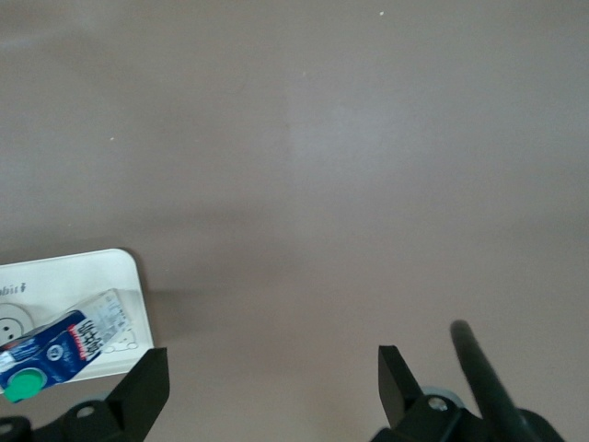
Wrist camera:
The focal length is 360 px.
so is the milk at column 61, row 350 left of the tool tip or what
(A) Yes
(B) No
A
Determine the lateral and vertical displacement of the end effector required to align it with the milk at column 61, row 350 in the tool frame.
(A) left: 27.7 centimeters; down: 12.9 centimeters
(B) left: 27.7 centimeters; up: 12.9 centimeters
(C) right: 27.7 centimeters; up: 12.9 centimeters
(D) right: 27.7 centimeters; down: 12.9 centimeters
A
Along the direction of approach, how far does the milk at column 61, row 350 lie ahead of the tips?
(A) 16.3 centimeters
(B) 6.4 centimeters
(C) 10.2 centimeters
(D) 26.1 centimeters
D
